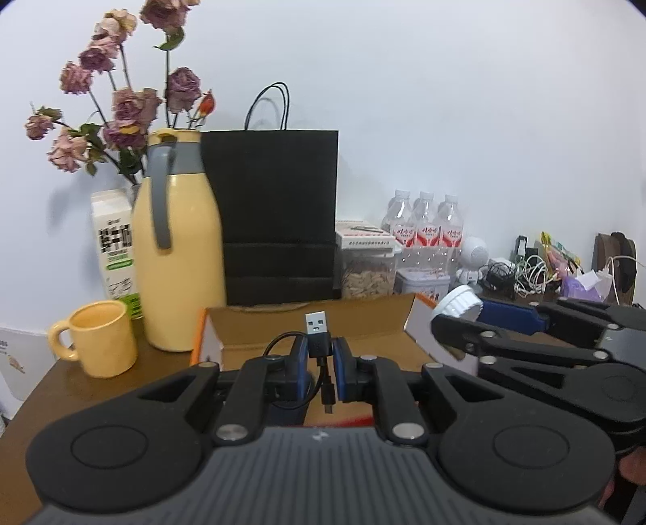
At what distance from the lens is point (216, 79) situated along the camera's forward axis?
50.8 centimetres

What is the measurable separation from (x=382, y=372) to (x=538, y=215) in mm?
907

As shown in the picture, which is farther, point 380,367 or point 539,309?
point 539,309

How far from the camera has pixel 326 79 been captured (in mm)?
544

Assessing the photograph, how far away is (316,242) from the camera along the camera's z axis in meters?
0.53

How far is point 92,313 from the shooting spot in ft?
1.14

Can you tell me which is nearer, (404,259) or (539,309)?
(539,309)

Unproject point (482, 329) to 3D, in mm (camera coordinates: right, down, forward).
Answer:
(85, 32, 141)

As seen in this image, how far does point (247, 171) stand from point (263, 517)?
511mm

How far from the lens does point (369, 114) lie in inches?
22.88

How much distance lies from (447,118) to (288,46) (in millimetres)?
396

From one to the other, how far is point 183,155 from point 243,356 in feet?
0.94

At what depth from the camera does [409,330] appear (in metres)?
0.47

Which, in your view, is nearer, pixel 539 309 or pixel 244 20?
pixel 539 309

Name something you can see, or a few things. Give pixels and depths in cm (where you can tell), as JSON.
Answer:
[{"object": "jug", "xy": [178, 259], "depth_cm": 36.1}, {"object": "bottle", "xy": [422, 232], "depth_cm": 62.6}, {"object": "cable", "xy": [319, 346]}, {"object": "carton", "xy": [115, 250], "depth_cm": 42.2}, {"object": "box", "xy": [269, 322], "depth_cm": 41.6}]

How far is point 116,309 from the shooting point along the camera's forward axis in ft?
1.19

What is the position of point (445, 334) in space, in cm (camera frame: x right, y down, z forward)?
(7.5, 3.9, 16.8)

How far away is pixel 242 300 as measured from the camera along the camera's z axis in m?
0.54
